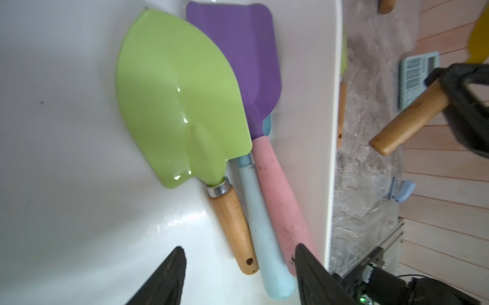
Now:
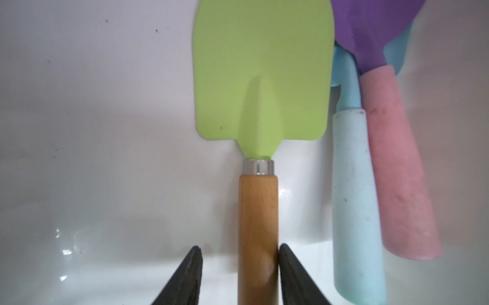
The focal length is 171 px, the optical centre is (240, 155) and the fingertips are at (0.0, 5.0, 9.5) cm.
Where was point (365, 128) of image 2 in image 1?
[256, 179]
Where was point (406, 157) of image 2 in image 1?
[283, 200]
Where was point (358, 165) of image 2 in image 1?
[257, 205]
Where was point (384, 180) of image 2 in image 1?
[274, 218]
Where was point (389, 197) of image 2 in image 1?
[280, 230]
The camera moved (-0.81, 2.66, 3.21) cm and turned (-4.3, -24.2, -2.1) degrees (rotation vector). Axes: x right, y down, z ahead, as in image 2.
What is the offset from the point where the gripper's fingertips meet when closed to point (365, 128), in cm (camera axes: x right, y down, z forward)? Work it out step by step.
Same point in image 1: (256, 179)
Lens distortion: small, but non-square pixels can throw off triangulation
Estimated depth ~ 9.6 cm
Right of the camera = (x - centre x) * depth / focal length = (365 - 240) * 9.6 / 171 = 7.0 cm
Down from the camera = (y - centre y) * depth / focal length = (128 - 155) * 9.6 / 171 = -1.5 cm
Offset = (right, down, depth) - fingertips = (7.0, -1.5, 9.6) - (0.0, 5.0, 9.5) = (7.0, -6.5, 0.1) cm
Between the fingers? no
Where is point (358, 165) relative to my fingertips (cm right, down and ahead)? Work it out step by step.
Same point in image 1: (257, 205)
Lens distortion: small
Corrected for the turn = (257, 205) rotated by (4.3, 24.2, 2.1) degrees = (335, 199)
Disparity in y = 199 - 165 = 34 px
Pixels from centre = 199 - 155 = 44 px
Depth = (focal length * move down - pixels from centre * move ahead) / disparity = (171 * 2.66 - 44 * 3.21) / 34 = (454.86 - 141.24) / 34 = 313.62 / 34 = 9.2 cm
Right of the camera = (x - centre x) * depth / focal length = (358 - 240) * 9.2 / 171 = 6.3 cm
Down from the camera = (y - centre y) * depth / focal length = (165 - 155) * 9.2 / 171 = 0.5 cm
Offset = (right, down, depth) - fingertips = (6.3, 0.5, 9.2) - (0.0, 5.0, 9.5) = (6.3, -4.5, -0.3) cm
Between the fingers? no
